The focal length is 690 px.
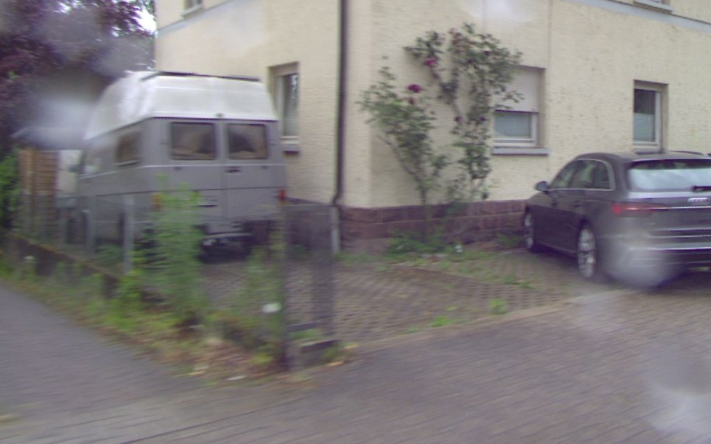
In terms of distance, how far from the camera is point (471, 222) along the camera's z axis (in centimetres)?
1055

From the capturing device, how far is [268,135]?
10.2 metres

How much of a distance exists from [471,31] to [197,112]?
12.9ft

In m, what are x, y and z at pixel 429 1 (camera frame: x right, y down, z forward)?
(1.08, -3.10, 9.84)

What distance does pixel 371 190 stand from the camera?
9.62 meters

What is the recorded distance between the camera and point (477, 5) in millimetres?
10312

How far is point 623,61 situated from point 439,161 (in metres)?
5.22

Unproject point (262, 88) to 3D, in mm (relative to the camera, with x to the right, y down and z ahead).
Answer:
(-1323, -1884, 10285)

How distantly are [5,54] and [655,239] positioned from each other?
20.5m

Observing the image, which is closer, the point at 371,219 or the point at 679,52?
the point at 371,219

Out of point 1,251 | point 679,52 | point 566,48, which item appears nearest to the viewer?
point 566,48

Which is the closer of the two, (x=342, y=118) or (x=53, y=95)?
(x=342, y=118)

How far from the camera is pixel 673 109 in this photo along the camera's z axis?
13228 millimetres

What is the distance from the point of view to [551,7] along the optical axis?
36.5 feet

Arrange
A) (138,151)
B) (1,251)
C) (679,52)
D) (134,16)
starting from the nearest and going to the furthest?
(138,151), (679,52), (1,251), (134,16)

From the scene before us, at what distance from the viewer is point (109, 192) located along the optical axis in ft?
35.9

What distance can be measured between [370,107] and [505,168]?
2877mm

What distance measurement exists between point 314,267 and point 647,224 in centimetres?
447

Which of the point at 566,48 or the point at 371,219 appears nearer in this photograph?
the point at 371,219

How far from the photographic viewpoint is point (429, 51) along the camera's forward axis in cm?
979

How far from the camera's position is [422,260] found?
921 cm

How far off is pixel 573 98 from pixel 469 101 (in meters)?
2.40

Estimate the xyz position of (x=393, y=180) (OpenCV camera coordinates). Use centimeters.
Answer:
(56, -56, 979)
